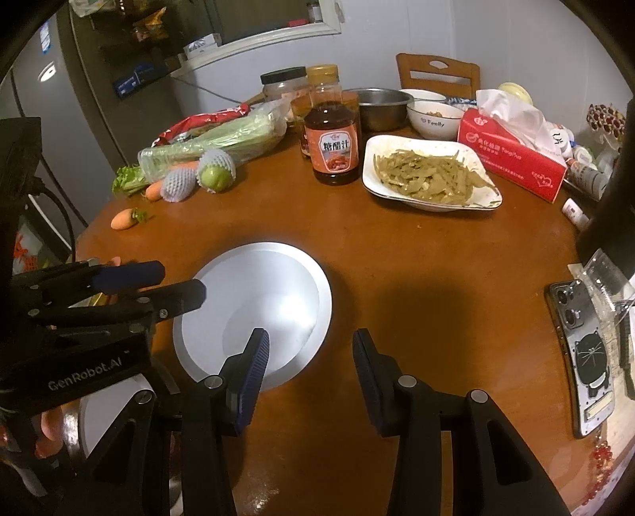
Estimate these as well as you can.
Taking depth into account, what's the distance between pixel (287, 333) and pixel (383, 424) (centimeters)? 12.4 cm
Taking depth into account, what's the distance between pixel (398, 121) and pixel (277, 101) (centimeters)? 21.8 cm
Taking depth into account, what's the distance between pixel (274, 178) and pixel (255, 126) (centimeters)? 9.7 cm
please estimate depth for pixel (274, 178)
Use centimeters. 33.8 cm
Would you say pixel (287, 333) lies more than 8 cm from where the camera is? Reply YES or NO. YES
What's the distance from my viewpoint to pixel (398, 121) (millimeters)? 366 mm
